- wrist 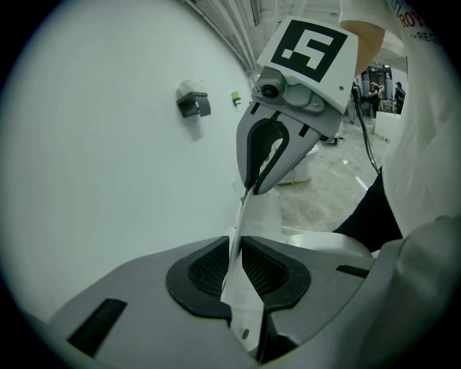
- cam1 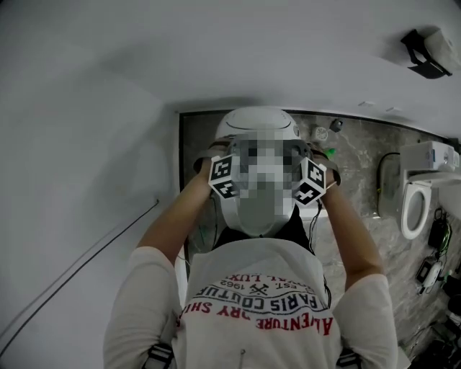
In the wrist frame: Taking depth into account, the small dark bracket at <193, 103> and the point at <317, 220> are 125.1 centimeters apart.
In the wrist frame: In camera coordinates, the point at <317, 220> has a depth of 80.0 centimeters.
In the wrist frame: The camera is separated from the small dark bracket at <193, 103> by 47.6 centimeters.
